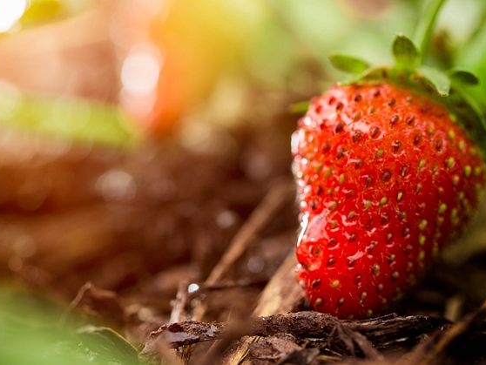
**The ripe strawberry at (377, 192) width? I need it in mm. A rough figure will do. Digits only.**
29

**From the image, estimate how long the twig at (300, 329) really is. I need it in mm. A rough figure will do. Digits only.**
43

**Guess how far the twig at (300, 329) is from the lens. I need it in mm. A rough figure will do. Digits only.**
129

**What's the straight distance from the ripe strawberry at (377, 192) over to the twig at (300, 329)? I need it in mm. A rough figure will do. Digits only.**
25

